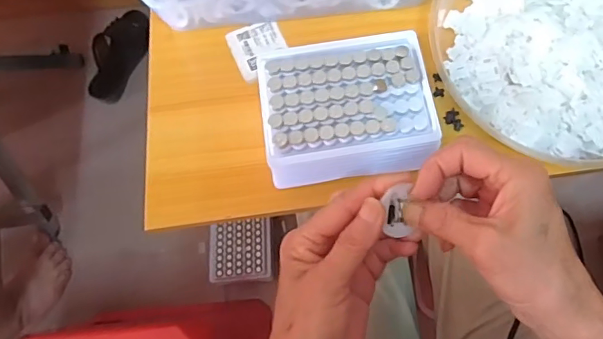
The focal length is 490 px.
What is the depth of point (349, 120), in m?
0.373
